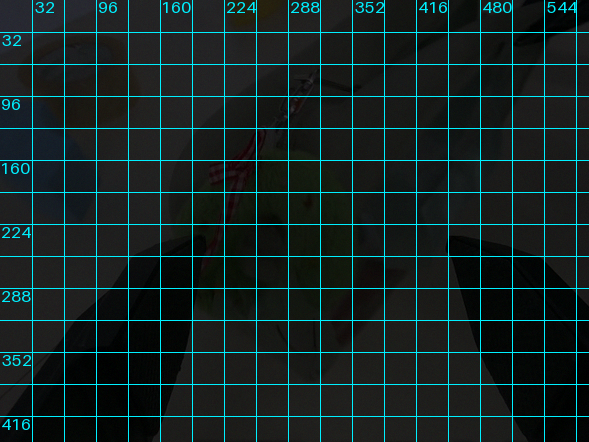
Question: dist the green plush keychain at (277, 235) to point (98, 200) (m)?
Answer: ~0.248 metres

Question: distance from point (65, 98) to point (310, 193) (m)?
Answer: ~0.342 metres

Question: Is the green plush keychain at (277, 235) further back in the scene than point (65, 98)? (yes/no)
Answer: no

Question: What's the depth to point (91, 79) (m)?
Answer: ~0.348 metres

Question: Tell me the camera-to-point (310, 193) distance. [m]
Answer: ~0.119 metres

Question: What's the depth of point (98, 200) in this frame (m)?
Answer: ~0.312 metres

